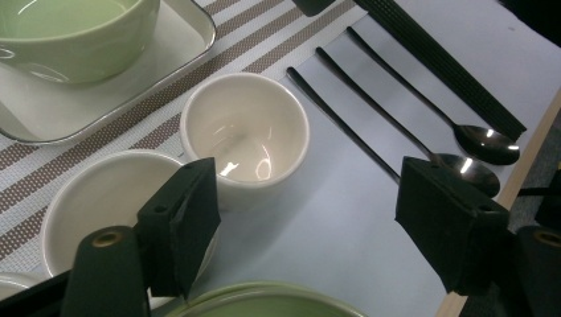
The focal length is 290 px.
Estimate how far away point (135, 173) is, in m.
0.128
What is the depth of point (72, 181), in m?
0.111
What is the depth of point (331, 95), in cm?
24.0
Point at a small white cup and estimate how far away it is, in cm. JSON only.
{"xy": [245, 132], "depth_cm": 19.7}
